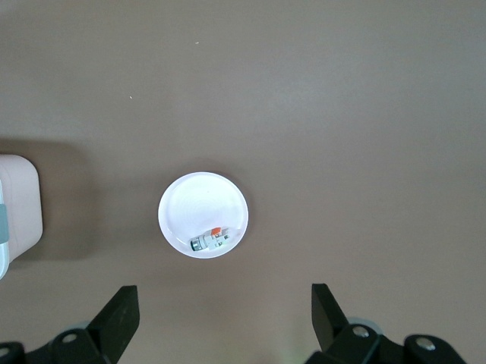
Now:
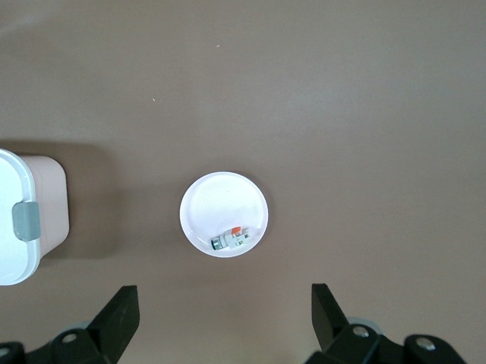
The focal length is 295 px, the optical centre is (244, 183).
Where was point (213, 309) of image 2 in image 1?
[193, 310]
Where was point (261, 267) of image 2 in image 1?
[242, 267]
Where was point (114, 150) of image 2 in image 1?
[89, 149]
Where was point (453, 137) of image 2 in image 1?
[431, 138]
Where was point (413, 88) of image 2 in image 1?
[393, 89]
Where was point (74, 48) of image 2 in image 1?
[45, 42]
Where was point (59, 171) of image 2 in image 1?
[31, 171]
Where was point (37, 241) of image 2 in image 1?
[5, 245]
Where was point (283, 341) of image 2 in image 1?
[264, 341]
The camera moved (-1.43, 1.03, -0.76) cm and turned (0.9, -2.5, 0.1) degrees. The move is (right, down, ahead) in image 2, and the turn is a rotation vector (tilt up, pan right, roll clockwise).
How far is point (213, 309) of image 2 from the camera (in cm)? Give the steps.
Match in image 1: (193, 310)
Lens distortion: small
Without the rotation = (193, 310) rotated by (-0.9, 2.5, -0.1) degrees = (206, 315)
Disparity in x = 206 - 213 = -7 px, too small to triangulate
Depth ~ 66.8 cm
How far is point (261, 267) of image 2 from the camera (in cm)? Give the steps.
Match in image 1: (242, 267)
Lens distortion: small
Without the rotation = (242, 267) rotated by (-0.9, 2.5, -0.1) degrees = (255, 272)
Disparity in x = 255 - 261 = -6 px, too small to triangulate
Depth ~ 64.9 cm
